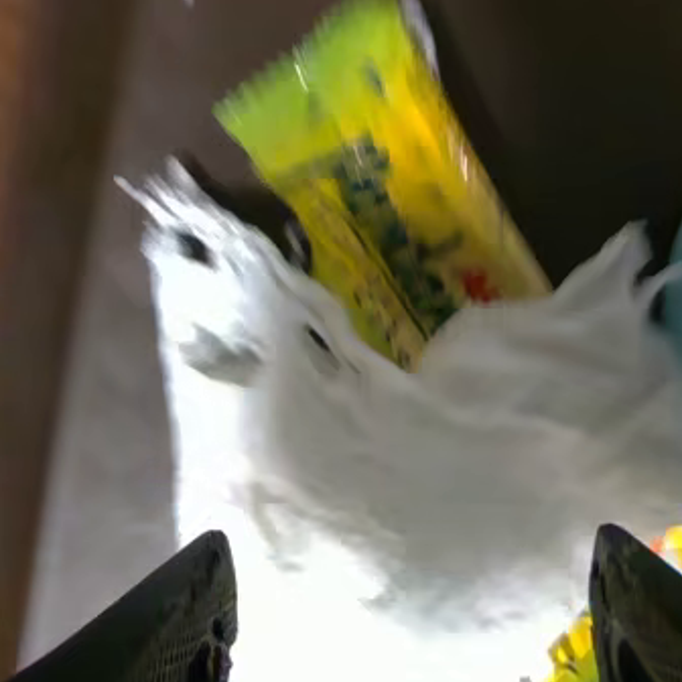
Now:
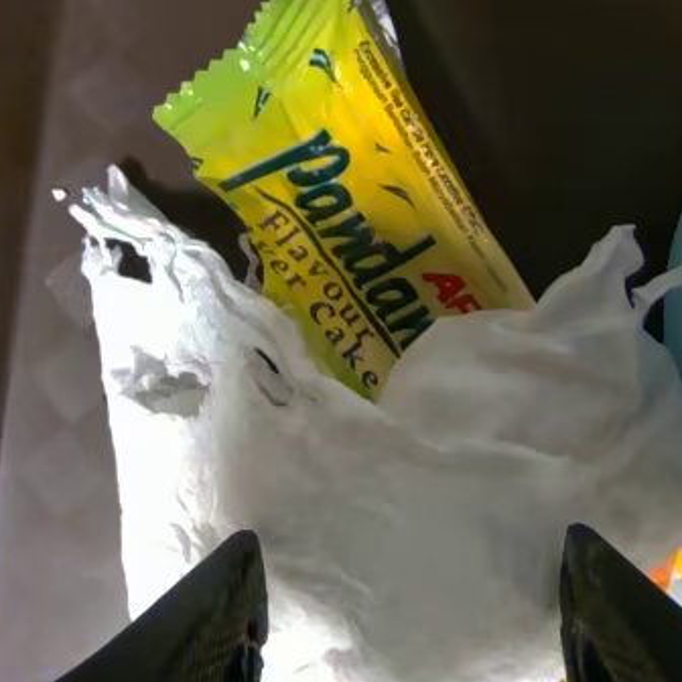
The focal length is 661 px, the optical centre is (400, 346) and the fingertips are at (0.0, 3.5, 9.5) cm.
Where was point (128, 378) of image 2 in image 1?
[191, 350]
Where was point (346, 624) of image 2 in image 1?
[377, 571]
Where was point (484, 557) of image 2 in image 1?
[504, 515]
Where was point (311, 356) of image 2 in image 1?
[355, 334]
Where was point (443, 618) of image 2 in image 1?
[466, 567]
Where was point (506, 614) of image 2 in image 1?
[521, 567]
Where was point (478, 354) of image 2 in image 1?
[498, 339]
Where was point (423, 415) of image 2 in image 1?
[452, 389]
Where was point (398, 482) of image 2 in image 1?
[429, 446]
